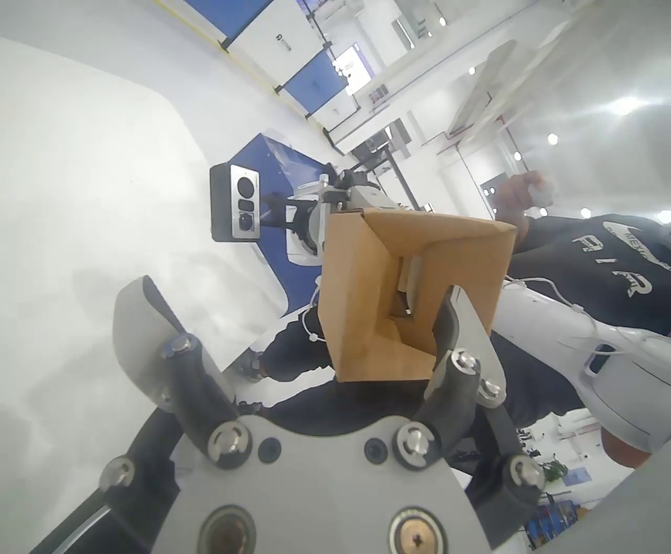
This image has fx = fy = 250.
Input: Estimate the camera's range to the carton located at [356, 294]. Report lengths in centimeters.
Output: 14.0
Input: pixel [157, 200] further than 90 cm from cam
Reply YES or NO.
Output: NO
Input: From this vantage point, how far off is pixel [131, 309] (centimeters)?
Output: 7.9
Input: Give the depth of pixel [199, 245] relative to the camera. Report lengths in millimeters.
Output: 466
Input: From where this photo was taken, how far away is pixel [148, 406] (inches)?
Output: 11.1
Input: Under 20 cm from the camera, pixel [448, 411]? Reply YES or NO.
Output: YES
